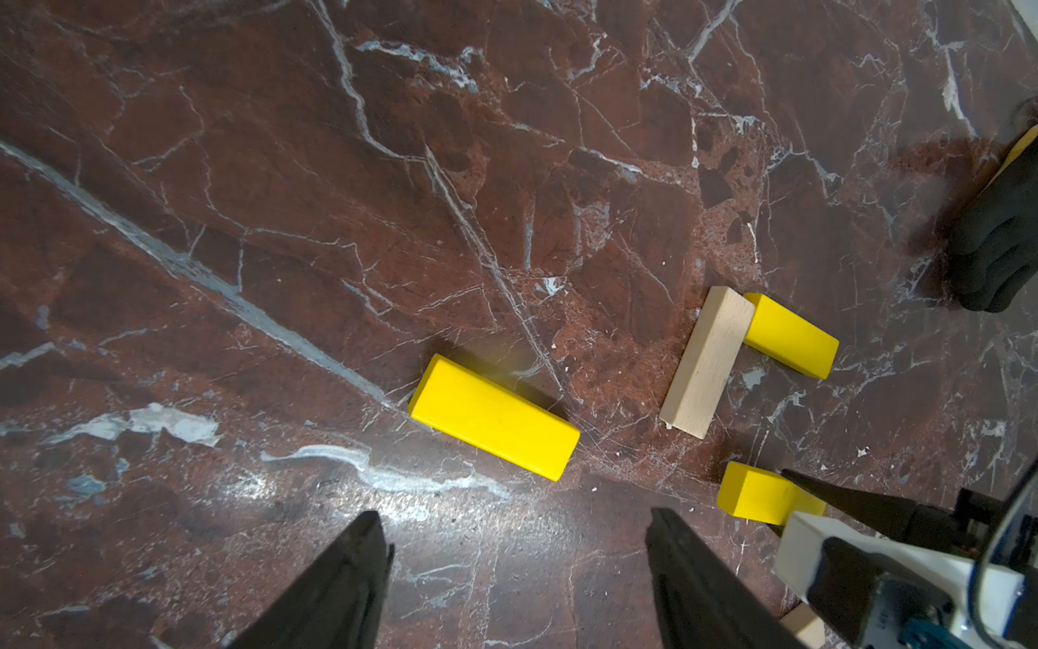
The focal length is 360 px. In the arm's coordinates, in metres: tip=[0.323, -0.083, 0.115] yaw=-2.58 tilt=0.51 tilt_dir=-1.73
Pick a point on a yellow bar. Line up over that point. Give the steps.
Yellow bar: pixel (466, 406)
Going straight down, the gripper lands at: (454, 416)
Offset right in the image ≈ 0.006 m
Offset up in the image ≈ 0.003 m
Image right, in the arm's axes = (cos(yaw), sin(yaw)) = (cos(-2.58), sin(-2.58)) = (-0.846, -0.533)
Image up, in the arm's axes = (-sin(yaw), cos(yaw)) = (0.533, -0.846)
Move = offset right × image right + offset up × image up = 0.006 × (-0.846, -0.533) + 0.003 × (0.533, -0.846) = (-0.003, -0.006) m
New position = tip + move = (0.323, -0.083) + (-0.003, -0.006) = (0.320, -0.089) m
Distance to move = √((-0.003)² + (-0.006)²) = 0.007 m
Lined up to begin with (within 0.02 m)? 0.007 < 0.02, so yes
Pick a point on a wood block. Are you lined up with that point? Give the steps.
Wood block: pixel (726, 316)
Going straight down, the gripper lands at: (454, 416)
Offset right in the image ≈ 0.173 m
Offset up in the image ≈ 0.041 m
Image right, in the arm's axes = (cos(yaw), sin(yaw)) = (cos(-2.58), sin(-2.58)) = (-0.846, -0.533)
Image up, in the arm's axes = (-sin(yaw), cos(yaw)) = (0.533, -0.846)
Move = offset right × image right + offset up × image up = 0.173 × (-0.846, -0.533) + 0.041 × (0.533, -0.846) = (-0.125, -0.127) m
New position = tip + move = (0.323, -0.083) + (-0.125, -0.127) = (0.198, -0.210) m
Distance to move = √((-0.125)² + (-0.127)²) = 0.178 m
Lined up (within 0.02 m)? 0.178 ≥ 0.02, so no
